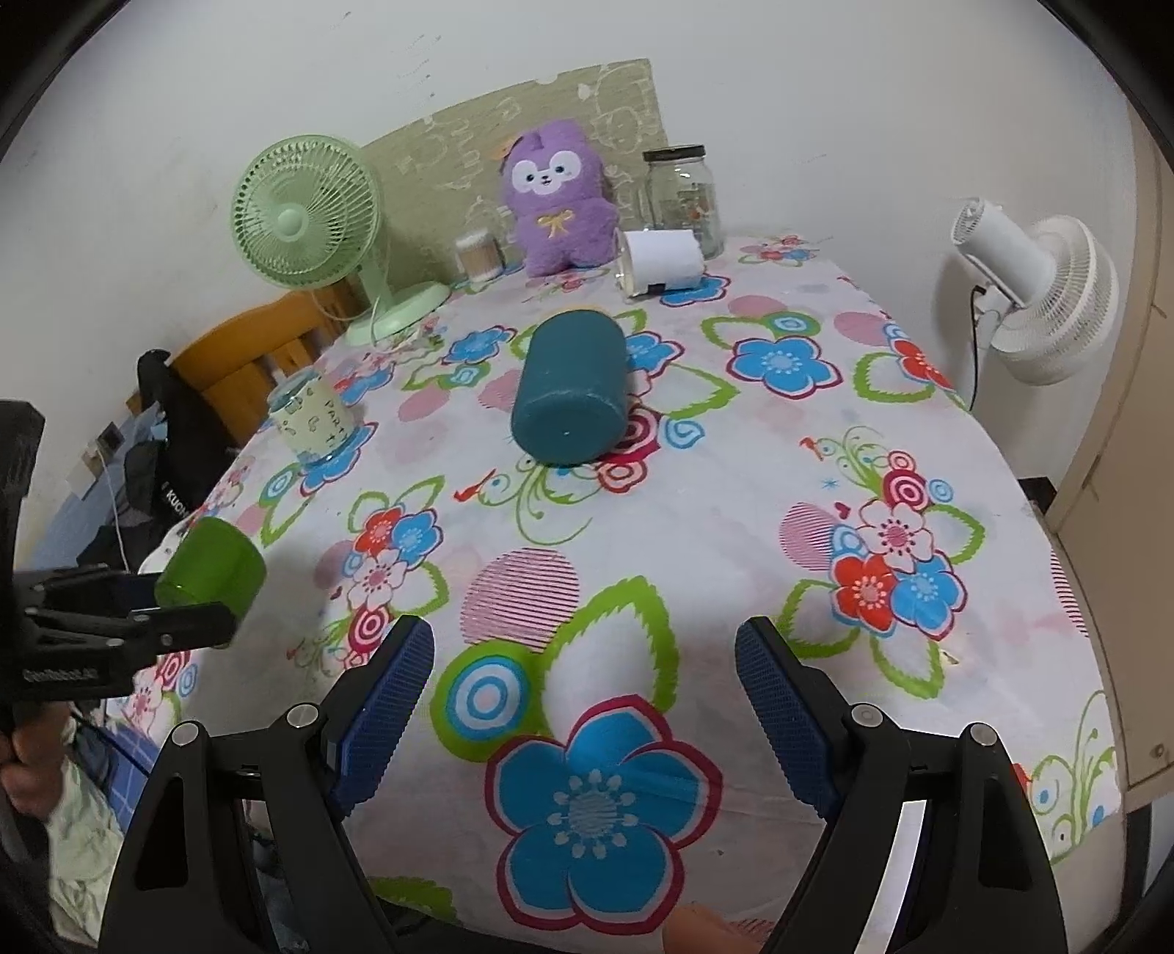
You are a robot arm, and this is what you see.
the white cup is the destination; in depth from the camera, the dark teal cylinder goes farther
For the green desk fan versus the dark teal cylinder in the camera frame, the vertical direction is up.
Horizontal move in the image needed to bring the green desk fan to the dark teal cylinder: right.
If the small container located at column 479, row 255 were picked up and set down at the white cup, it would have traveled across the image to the right.
